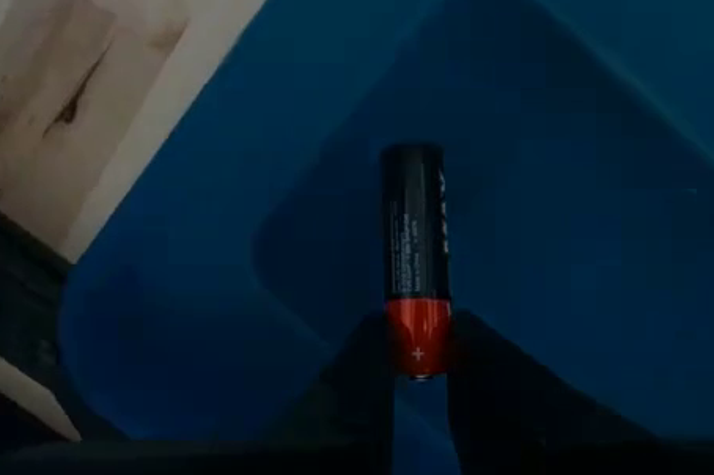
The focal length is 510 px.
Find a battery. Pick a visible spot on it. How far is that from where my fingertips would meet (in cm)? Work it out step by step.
Where the fingertips would meet: at (420, 339), depth ~ 11.0 cm
Battery: at (417, 247), depth ~ 10.4 cm
Forward = object depth - fingertip depth = 10.4 - 11.0 = -0.6 cm
Right of the fingertips ~ -0.1 cm
Down from the fingertips ~ -2.0 cm
Distance = sqrt(forward**2 + right**2 + down**2) = sqrt((-0.6)**2 + (-0.1)**2 + (-2.0)**2) = 2.1 cm
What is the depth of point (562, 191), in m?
0.143
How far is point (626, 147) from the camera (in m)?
0.140
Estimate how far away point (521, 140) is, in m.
0.141
